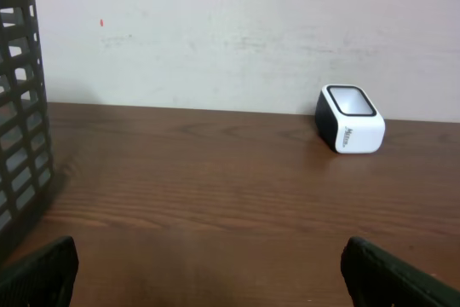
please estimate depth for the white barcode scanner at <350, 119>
The camera is 0.457 metres from the white barcode scanner at <350, 119>.
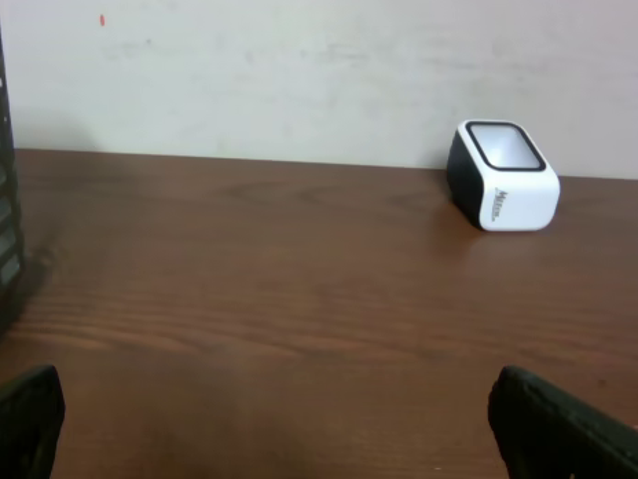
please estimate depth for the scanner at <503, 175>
The camera is 0.458 metres from the scanner at <503, 175>.
